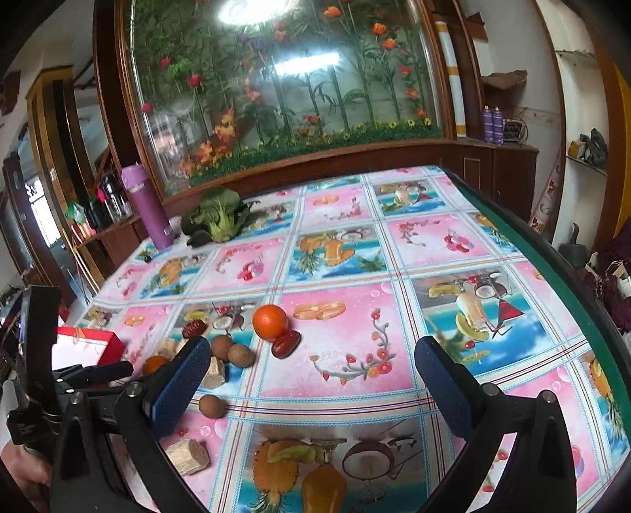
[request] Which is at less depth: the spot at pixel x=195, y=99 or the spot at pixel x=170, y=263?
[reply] the spot at pixel x=170, y=263
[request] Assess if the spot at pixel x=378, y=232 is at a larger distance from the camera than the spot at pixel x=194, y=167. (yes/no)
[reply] no
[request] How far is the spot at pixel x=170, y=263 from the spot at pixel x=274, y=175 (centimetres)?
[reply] 92.2 cm
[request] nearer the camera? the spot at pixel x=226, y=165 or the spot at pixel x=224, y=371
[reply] the spot at pixel x=224, y=371
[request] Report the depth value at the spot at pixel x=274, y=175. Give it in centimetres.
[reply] 123.8 cm
